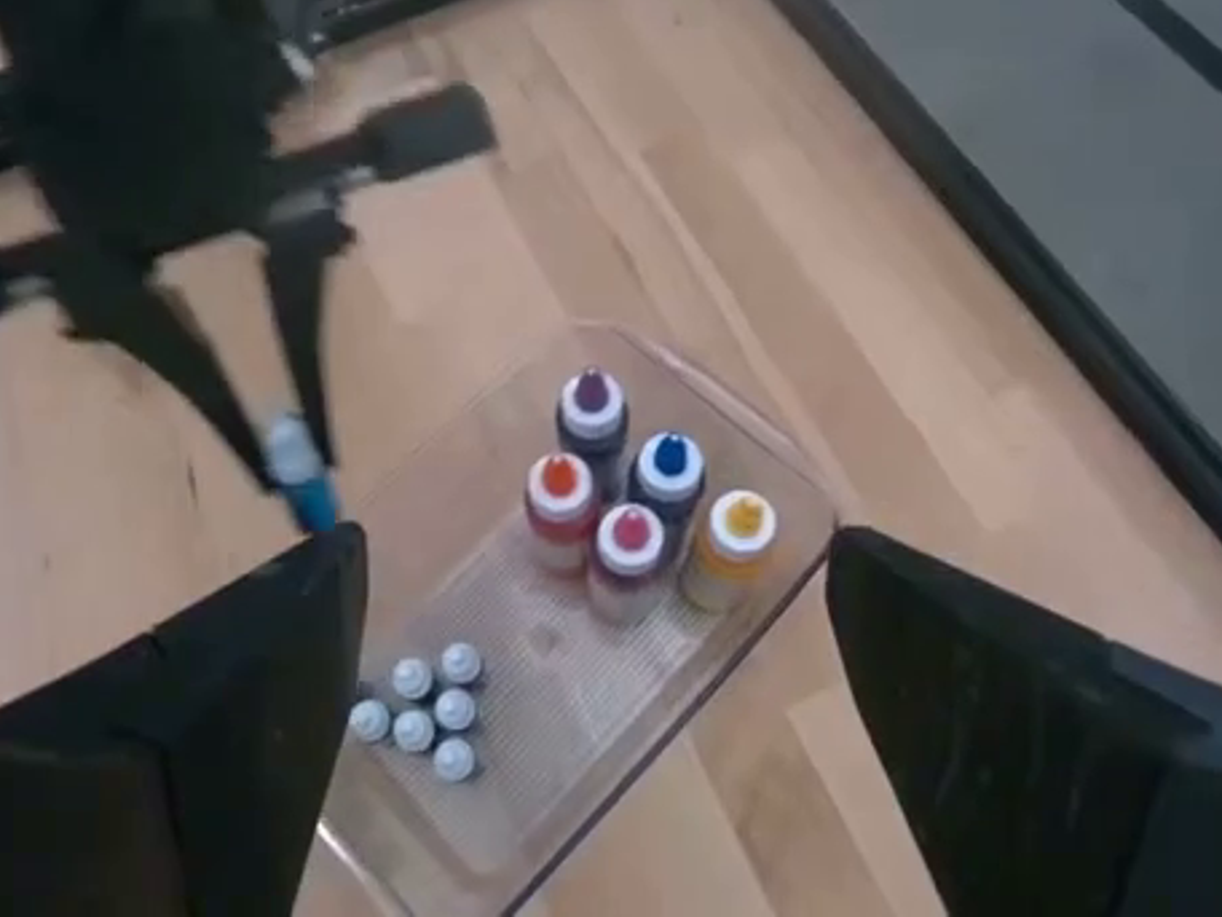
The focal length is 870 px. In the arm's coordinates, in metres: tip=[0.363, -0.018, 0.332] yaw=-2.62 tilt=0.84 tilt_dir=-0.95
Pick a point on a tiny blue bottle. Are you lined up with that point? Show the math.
Tiny blue bottle: pixel (306, 492)
Where the gripper would land if it went straight down: (629, 794)
Offset right in the image ≈ -0.098 m
Offset up in the image ≈ 0.077 m
Image right, in the arm's axes = (cos(yaw), sin(yaw)) = (cos(-2.62), sin(-2.62)) = (-0.867, -0.498)
Image up, in the arm's axes = (-sin(yaw), cos(yaw)) = (0.498, -0.867)
Move = offset right × image right + offset up × image up = -0.098 × (-0.867, -0.498) + 0.077 × (0.498, -0.867) = (0.123, -0.018) m
Goal = tip + move = (0.363, -0.018) + (0.123, -0.018) = (0.486, -0.036) m
Length of the move = √(0.123² + (-0.018)²) = 0.124 m
Lined up (within 0.02 m)? 0.124 ≥ 0.02, so no
